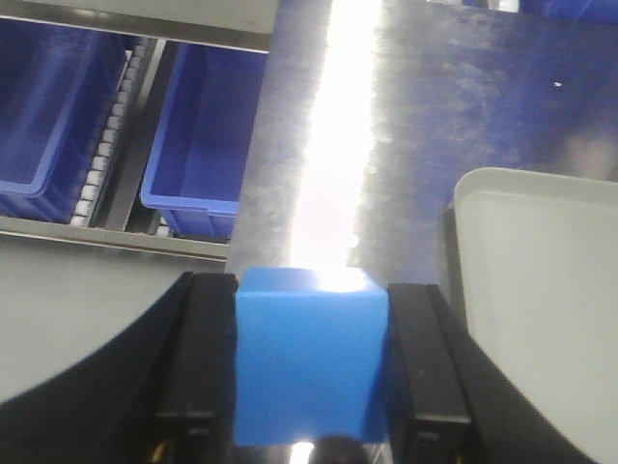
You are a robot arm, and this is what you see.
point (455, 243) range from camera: 12 inches
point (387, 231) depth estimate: 12 inches
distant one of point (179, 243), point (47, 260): point (47, 260)
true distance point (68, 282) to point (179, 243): 14 inches
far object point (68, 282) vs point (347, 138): point (68, 282)
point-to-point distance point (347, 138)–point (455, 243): 4 inches
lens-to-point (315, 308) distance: 4 inches
